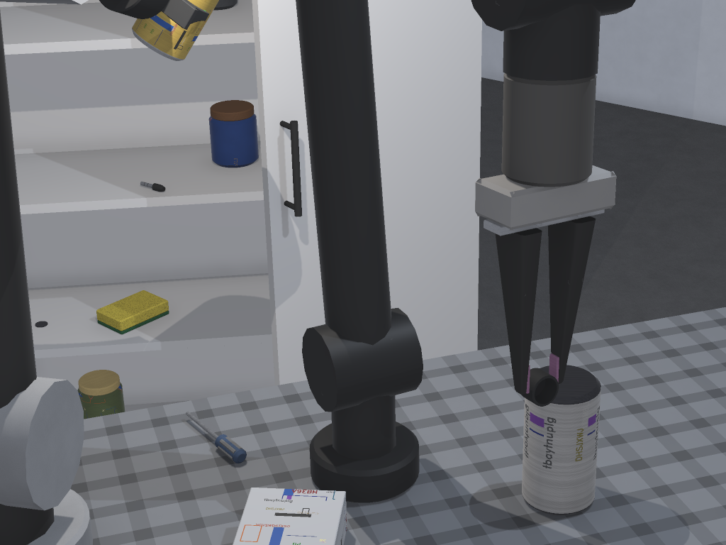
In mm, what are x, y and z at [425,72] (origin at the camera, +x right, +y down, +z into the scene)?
(94, -302, 2009)

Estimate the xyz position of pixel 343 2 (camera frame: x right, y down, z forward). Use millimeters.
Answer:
(-16, -219, 1076)

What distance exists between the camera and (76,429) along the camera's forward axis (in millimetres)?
1127

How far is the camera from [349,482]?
1.202m

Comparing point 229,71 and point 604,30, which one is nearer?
point 229,71

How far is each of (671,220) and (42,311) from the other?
1700mm

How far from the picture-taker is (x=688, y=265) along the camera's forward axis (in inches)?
122.82

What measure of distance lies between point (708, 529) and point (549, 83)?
52.5 centimetres

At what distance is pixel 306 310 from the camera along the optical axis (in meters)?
2.016

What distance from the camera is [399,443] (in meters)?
1.238

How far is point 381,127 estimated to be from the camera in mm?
1990

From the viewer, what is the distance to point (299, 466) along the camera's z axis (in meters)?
1.271

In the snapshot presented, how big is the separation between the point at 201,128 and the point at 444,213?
1.621ft

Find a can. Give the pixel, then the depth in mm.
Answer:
(562, 446), 1153 mm

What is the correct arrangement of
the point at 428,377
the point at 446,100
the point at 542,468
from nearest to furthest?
the point at 542,468 → the point at 428,377 → the point at 446,100

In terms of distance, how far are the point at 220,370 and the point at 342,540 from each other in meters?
1.426

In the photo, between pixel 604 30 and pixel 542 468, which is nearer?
pixel 542 468

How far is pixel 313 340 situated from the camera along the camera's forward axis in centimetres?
118.8
